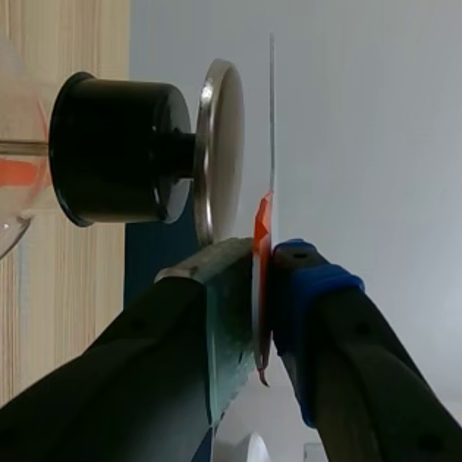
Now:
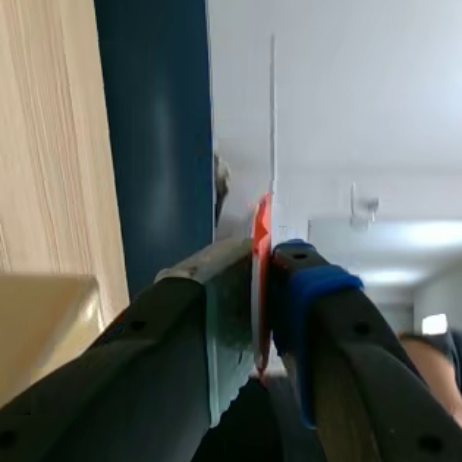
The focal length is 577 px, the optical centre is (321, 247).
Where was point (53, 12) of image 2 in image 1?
[92, 270]
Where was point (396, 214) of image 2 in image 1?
hidden
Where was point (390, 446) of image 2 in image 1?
on the gripper
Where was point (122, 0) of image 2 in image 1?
[148, 254]
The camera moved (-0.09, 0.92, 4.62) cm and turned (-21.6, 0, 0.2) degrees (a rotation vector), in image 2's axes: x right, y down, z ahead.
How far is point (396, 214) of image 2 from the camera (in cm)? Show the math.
Match in image 1: hidden, so can't triangulate
Depth by eye ≈ 284.2 cm
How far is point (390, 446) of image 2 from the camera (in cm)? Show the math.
Match in image 1: it moves with the camera, so can't triangulate
Depth by eye ≈ 6.6 cm
